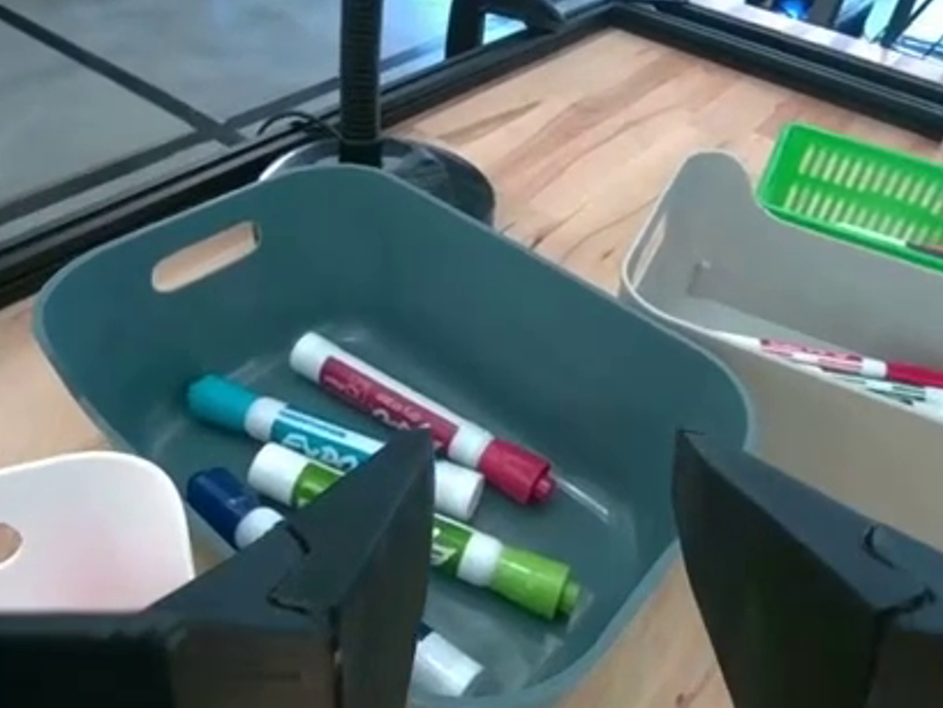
The teal tray at (370, 375), relative to the gripper: left side or right side? Answer in a sentence.
Answer: The side of the gripper that the teal tray at (370, 375) is on is the left.
Would the gripper still be short of the teal tray at (370, 375) after advancing 11 cm in the direction it points? Yes or no?
Answer: Yes.
